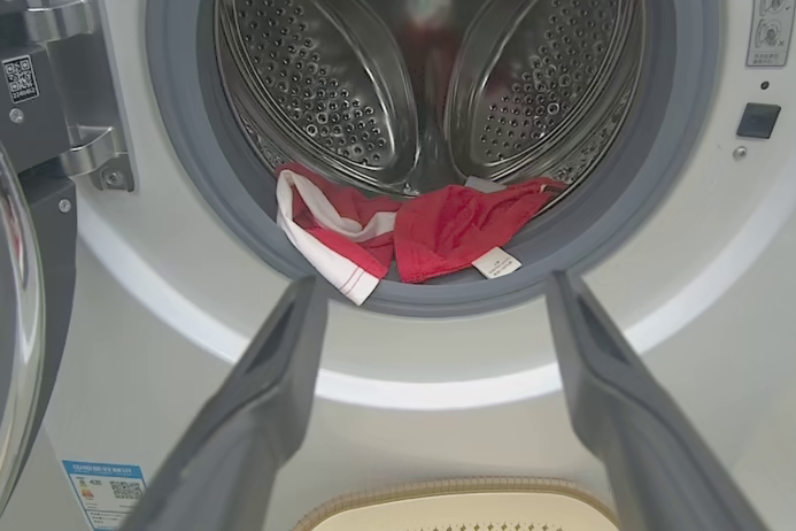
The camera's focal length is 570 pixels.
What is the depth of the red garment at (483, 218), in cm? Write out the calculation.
True size ~ 11.9 cm
Opposite edges: (395, 245), (548, 200)
Apparent size = sqrt((548 - 395)**2 + (245 - 200)**2) = 159 px
Distance from the camera = focal length * true size / apparent size = 570 * 11.9 / 159 = 42.7 cm
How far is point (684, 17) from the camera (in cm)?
29.0
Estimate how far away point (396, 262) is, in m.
0.39
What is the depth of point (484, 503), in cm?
40.0
